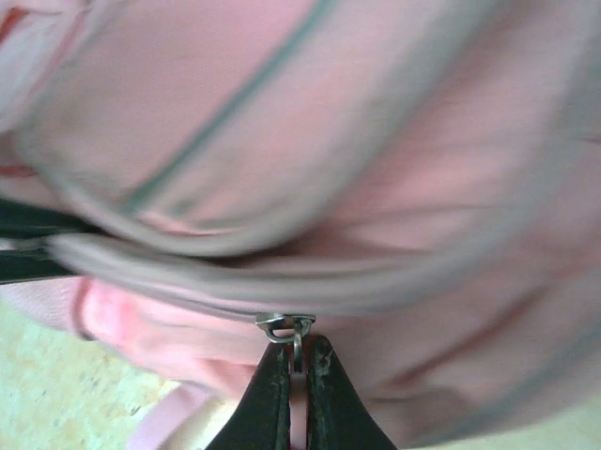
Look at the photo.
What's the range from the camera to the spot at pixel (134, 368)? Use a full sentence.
The spot at pixel (134, 368) appears at a camera distance of 24.8 cm.
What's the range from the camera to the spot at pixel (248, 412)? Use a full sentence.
The spot at pixel (248, 412) appears at a camera distance of 6.7 cm.
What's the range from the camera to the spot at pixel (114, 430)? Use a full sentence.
The spot at pixel (114, 430) appears at a camera distance of 23.9 cm.
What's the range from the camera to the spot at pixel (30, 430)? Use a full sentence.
The spot at pixel (30, 430) appears at a camera distance of 26.4 cm.
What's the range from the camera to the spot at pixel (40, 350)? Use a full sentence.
The spot at pixel (40, 350) appears at a camera distance of 27.9 cm.
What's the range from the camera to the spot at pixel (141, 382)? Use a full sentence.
The spot at pixel (141, 382) appears at a camera distance of 24.4 cm.
